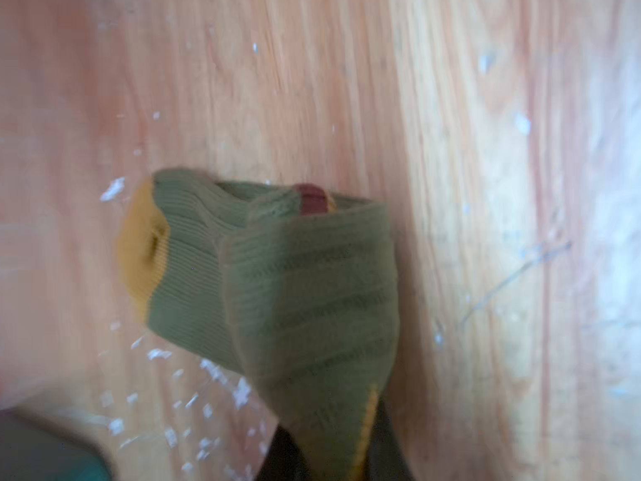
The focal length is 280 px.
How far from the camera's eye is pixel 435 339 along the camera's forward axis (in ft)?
0.31

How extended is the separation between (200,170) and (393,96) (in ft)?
0.32

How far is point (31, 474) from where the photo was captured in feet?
0.77

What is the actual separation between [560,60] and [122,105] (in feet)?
0.68

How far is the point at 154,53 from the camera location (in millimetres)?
146

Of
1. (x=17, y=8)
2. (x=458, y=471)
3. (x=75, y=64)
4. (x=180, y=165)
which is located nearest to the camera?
(x=458, y=471)

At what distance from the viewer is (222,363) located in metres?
0.14

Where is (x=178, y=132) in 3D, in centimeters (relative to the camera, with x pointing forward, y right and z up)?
(14.5, -7.2, 5.2)

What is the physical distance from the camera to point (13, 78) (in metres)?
0.24

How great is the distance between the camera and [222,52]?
0.404 feet

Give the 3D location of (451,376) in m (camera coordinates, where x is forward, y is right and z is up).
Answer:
(0.093, 0.043, -0.042)

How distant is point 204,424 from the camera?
16.9 centimetres

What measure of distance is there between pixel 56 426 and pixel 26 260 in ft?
0.52

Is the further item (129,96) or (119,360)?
(119,360)

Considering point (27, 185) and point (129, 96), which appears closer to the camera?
point (129, 96)

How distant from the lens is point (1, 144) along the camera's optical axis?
274mm

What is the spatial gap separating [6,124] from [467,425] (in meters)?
0.41

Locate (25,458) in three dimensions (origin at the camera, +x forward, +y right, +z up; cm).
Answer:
(25.9, -25.4, -17.5)

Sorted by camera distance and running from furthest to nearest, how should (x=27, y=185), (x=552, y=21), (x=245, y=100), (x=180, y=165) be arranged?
(x=27, y=185) → (x=180, y=165) → (x=245, y=100) → (x=552, y=21)

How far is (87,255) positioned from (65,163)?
2.62 inches

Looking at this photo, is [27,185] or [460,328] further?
[27,185]

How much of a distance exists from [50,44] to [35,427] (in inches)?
13.91

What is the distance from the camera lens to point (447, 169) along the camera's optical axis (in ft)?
0.28
